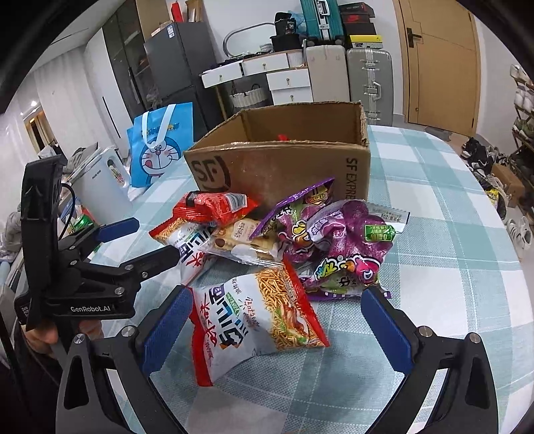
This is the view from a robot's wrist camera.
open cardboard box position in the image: (277,164)
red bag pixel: (214,205)
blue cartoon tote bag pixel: (160,147)
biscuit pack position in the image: (240,242)
